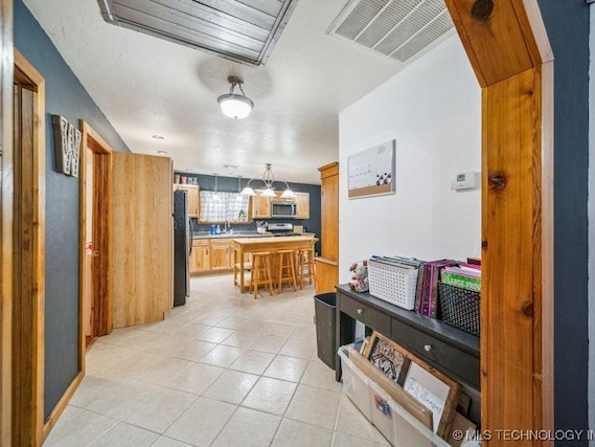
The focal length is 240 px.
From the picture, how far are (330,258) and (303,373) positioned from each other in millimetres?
1257

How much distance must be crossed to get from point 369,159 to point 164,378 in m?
2.47

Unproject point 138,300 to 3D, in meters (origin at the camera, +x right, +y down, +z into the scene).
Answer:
(-1.90, 0.93, 3.01)

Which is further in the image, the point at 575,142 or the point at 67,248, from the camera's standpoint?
the point at 67,248

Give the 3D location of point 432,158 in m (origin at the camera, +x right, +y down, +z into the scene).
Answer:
(0.89, -0.43, 1.55)

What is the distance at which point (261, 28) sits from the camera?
4.39 feet

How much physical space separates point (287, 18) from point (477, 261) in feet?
5.33

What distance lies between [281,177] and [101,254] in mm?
4474

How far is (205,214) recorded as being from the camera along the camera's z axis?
6323mm

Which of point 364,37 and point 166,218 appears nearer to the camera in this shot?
point 364,37

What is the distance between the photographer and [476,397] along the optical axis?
49.3 inches

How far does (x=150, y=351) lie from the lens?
7.93ft

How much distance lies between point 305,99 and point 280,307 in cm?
279

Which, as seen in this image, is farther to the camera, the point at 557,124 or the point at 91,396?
the point at 91,396

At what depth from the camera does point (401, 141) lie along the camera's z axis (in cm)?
178

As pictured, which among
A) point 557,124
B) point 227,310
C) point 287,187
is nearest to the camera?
point 557,124

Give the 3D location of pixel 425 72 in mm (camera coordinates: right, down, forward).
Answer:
(873, -1022, 1609)

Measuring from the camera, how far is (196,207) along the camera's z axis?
19.9ft

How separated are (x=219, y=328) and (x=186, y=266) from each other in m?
1.31

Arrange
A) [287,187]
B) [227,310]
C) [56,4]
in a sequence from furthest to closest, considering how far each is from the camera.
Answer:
1. [287,187]
2. [227,310]
3. [56,4]

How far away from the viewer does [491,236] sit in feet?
2.40

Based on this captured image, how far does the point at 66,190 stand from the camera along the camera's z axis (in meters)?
1.79

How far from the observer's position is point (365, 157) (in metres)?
2.11
